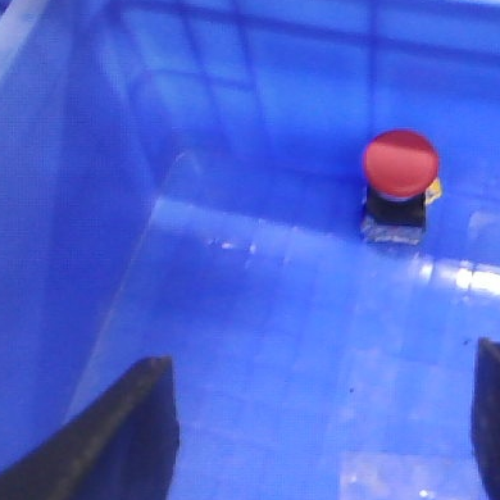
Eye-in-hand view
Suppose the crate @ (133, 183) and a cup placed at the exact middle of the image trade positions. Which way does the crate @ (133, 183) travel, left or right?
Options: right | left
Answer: right
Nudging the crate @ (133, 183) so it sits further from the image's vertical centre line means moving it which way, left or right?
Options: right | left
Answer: left
